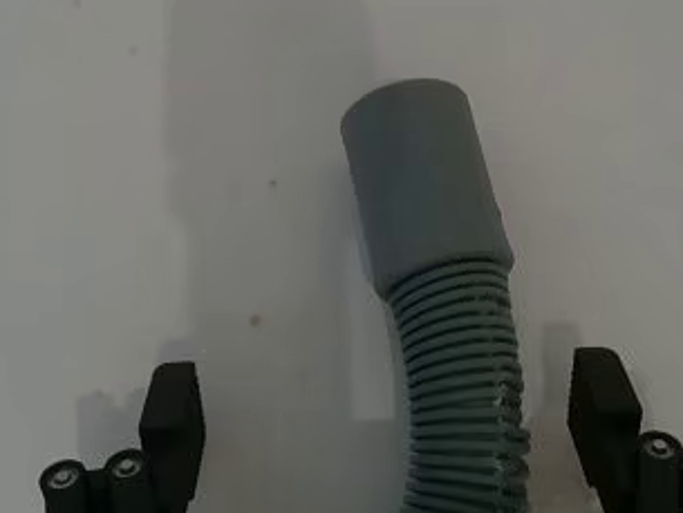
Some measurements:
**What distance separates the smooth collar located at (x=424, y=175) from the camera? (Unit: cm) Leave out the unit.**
16.8

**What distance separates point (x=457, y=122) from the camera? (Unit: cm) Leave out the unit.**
17.6

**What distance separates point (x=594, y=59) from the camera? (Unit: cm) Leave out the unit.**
21.7

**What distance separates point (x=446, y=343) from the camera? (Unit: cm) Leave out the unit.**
15.6

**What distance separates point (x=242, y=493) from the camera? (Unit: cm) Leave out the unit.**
19.2

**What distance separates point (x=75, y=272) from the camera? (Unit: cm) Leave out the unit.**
20.4

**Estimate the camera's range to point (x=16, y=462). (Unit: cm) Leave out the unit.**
19.5

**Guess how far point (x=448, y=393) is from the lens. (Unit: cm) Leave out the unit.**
15.4

